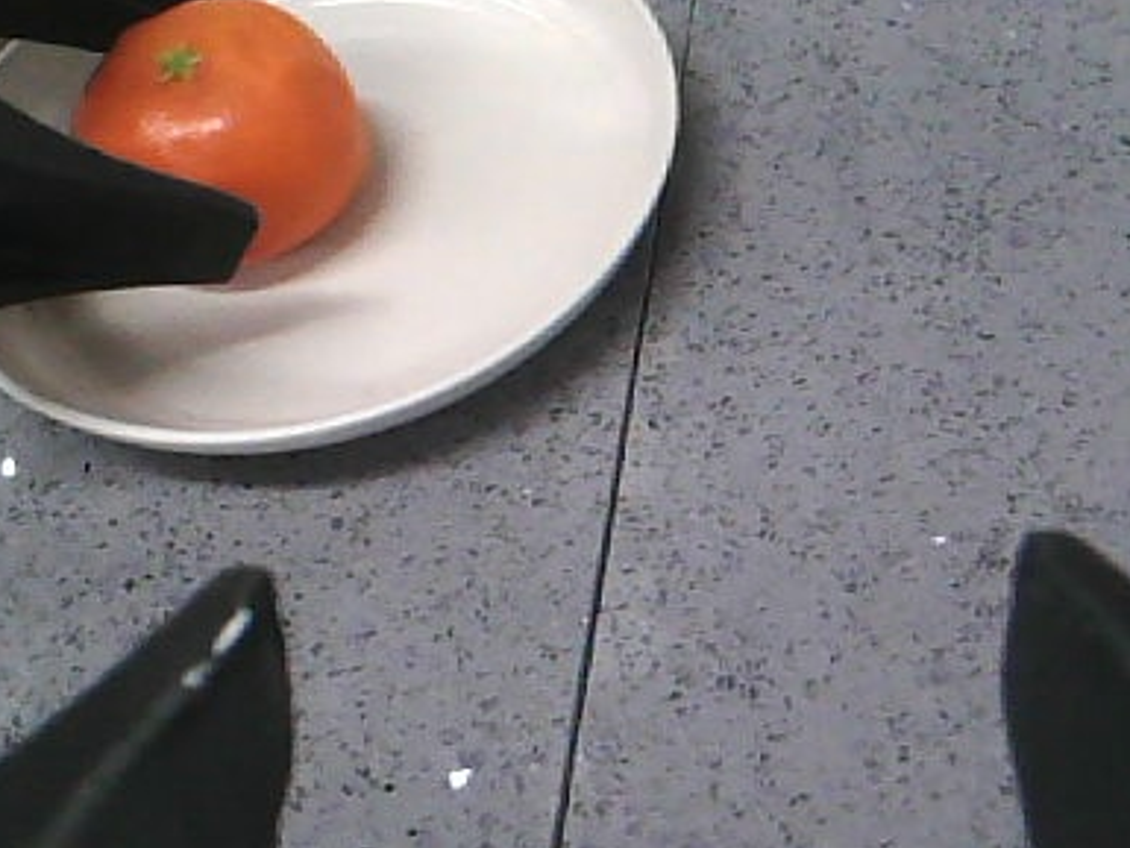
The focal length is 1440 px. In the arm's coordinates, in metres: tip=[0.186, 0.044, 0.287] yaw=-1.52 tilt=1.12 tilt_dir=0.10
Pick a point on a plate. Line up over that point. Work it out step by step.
Plate: at (509, 63)
Going straight down, the gripper lands: below the image
Offset right in the image ≈ -0.059 m
Offset up in the image ≈ 0.275 m
Image right, in the arm's axes = (cos(yaw), sin(yaw)) = (cos(-1.52), sin(-1.52)) = (0.051, -0.999)
Image up, in the arm's axes = (-sin(yaw), cos(yaw)) = (0.999, 0.051)
Move = offset right × image right + offset up × image up = -0.059 × (0.051, -0.999) + 0.275 × (0.999, 0.051) = (0.272, 0.073) m
Goal = tip + move = (0.186, 0.044) + (0.272, 0.073) = (0.458, 0.117) m
Length of the move = √(0.272² + 0.073²) = 0.282 m
Lined up already (within 0.02 m)? 0.282 ≥ 0.02, so no
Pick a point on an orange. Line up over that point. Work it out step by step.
Orange: at (221, 92)
Going straight down, the gripper lands: below the image
Offset right in the image ≈ -0.114 m
Offset up in the image ≈ 0.211 m
Image right, in the arm's axes = (cos(yaw), sin(yaw)) = (cos(-1.52), sin(-1.52)) = (0.051, -0.999)
Image up, in the arm's axes = (-sin(yaw), cos(yaw)) = (0.999, 0.051)
Move = offset right × image right + offset up × image up = -0.114 × (0.051, -0.999) + 0.211 × (0.999, 0.051) = (0.205, 0.125) m
Goal = tip + move = (0.186, 0.044) + (0.205, 0.125) = (0.391, 0.169) m
Length of the move = √(0.205² + 0.125²) = 0.240 m
Lined up already (within 0.02 m)? 0.240 ≥ 0.02, so no
